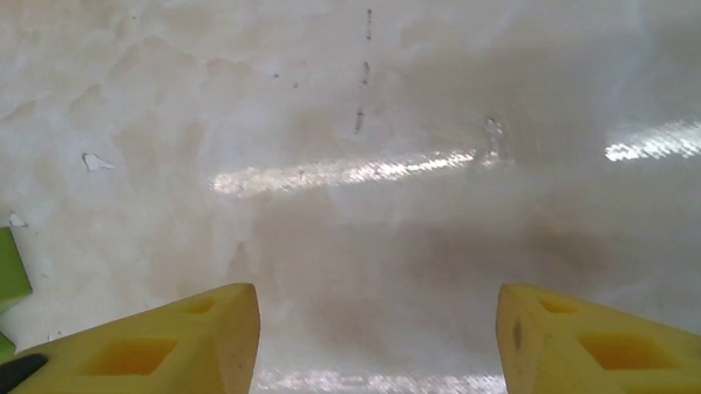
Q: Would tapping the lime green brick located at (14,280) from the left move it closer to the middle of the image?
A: Yes
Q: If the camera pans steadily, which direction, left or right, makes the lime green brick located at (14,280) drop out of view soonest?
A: Right
